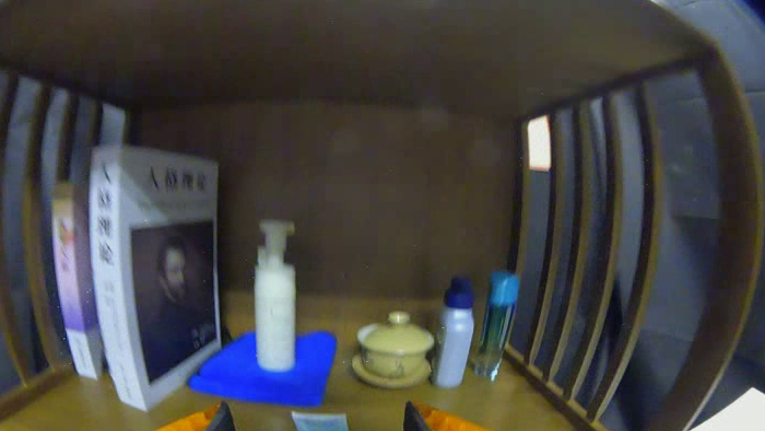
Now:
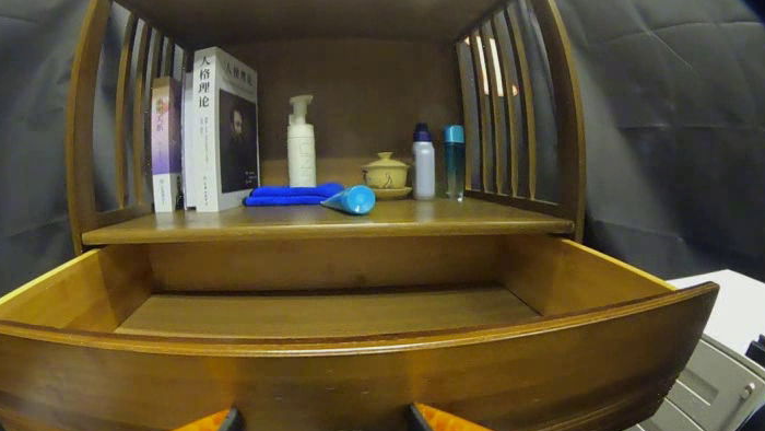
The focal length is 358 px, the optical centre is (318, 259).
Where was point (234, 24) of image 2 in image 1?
[185, 83]
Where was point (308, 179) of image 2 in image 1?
[281, 356]
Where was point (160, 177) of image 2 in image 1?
[75, 336]
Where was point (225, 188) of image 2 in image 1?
[155, 372]
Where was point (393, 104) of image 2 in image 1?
[423, 222]
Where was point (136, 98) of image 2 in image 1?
[25, 218]
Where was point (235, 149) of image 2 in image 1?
[174, 305]
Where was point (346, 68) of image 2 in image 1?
[359, 157]
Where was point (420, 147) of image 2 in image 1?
[453, 318]
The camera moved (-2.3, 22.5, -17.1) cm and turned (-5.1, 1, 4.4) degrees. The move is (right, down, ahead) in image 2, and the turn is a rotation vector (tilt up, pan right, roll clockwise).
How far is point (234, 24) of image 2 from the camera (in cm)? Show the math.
In image 1: (185, 83)
Lens distortion: too large to triangulate
Depth ≈ 47.0 cm
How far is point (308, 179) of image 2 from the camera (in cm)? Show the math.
In image 1: (281, 356)
Lens distortion: too large to triangulate
Depth ≈ 54.6 cm
